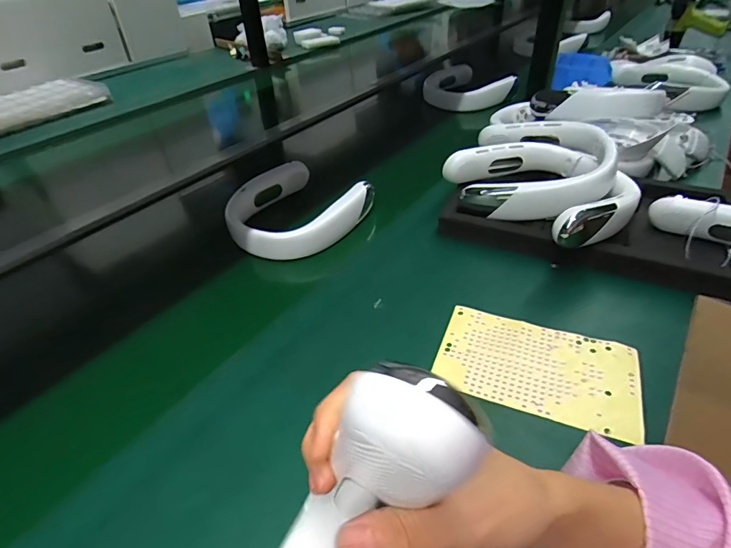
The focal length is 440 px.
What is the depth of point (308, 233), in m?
0.634
